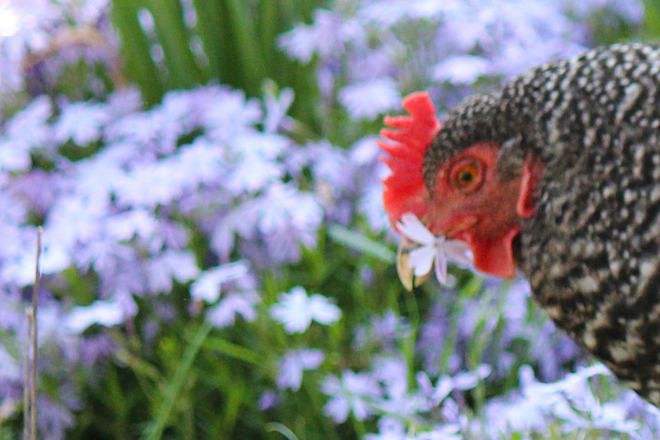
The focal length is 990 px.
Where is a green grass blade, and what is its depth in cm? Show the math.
Location: (360, 243)
Endpoints: (327, 229), (395, 257)
Size in pixels = sqrt((395 - 327)^2 + (257 - 229)^2) = 74 px
Physical size: about 2.8 cm
Distance = focal length * physical size / size in pixels = 990 * 2.8 / 74 = 37.5 cm
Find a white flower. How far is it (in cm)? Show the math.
Location: (431, 248)
Endpoints: (397, 224), (469, 267)
Size in pixels = sqrt((469 - 397)^2 + (267 - 224)^2) = 84 px
Physical size: about 2.5 cm
Distance = focal length * physical size / size in pixels = 990 * 2.5 / 84 = 29.5 cm
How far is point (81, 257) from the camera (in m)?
0.37
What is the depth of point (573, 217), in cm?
25.8
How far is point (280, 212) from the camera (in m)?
0.38
